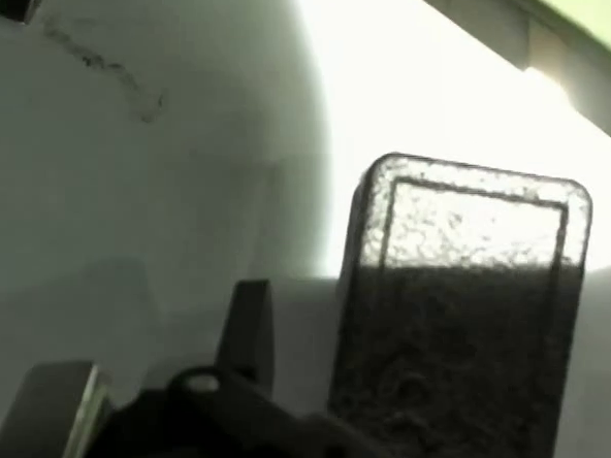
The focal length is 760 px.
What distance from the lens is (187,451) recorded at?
0.114 meters

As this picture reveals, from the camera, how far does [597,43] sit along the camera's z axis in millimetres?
159

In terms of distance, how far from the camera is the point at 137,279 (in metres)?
0.204

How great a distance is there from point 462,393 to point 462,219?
0.042 m

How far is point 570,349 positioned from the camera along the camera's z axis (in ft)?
0.589

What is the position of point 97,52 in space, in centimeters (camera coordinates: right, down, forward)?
(-5.5, -4.7, 20.6)

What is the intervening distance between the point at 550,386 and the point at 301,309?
6.5cm

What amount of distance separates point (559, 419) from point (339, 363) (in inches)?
2.23

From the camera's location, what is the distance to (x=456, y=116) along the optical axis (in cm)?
18.9

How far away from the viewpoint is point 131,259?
20.5 cm

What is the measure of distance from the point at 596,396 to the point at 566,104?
7.3cm

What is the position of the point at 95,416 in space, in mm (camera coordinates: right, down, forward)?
(-29, 26, 108)

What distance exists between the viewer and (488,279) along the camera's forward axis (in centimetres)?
18.4

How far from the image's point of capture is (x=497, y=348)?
0.181m

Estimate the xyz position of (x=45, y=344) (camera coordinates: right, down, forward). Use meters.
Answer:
(-0.070, 0.031, 0.208)

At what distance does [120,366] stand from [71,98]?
0.240ft

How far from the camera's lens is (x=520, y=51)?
18.5cm

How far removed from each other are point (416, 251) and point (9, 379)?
0.115 meters
